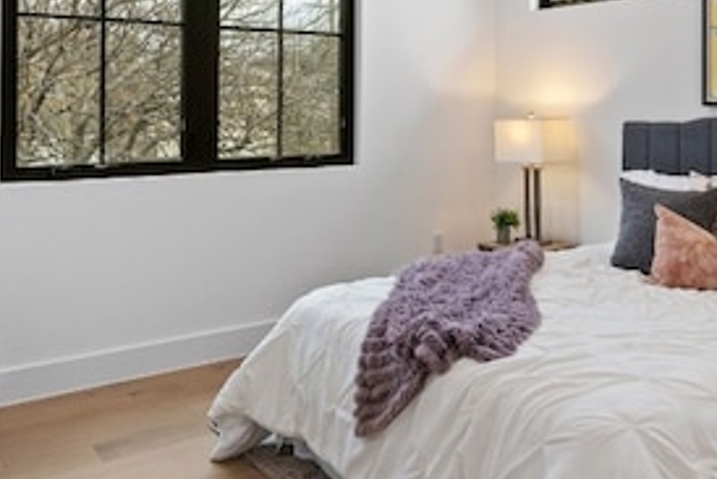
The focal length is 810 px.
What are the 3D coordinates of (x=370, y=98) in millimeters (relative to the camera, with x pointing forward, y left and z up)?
(4534, -74, 806)

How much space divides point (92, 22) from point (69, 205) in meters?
0.84

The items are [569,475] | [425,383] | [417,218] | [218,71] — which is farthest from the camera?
[417,218]

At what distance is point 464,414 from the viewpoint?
2183mm

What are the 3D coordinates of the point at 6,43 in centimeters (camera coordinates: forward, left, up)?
(354, 150, 85)

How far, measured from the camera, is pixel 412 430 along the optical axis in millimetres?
2342

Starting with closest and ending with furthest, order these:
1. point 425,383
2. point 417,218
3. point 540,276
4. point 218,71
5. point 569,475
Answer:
1. point 569,475
2. point 425,383
3. point 540,276
4. point 218,71
5. point 417,218

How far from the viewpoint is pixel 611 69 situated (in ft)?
13.9

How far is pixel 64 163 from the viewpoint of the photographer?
149 inches

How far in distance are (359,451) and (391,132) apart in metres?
2.46

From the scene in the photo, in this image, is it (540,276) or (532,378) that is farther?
(540,276)

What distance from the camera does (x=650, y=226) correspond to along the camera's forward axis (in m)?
3.29

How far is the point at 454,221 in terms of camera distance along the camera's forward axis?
4977 millimetres

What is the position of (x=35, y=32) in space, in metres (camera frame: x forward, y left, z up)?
(3.62, 1.41, 0.92)

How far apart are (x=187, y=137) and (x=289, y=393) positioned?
166cm

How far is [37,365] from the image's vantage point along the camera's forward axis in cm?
379

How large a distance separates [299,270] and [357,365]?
1.91 meters

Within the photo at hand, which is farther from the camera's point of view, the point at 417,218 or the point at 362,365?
the point at 417,218

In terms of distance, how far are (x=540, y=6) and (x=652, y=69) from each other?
0.97m

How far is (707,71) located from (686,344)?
189 centimetres

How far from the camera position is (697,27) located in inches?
147

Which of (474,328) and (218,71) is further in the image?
(218,71)

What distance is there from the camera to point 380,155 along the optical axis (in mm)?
4631
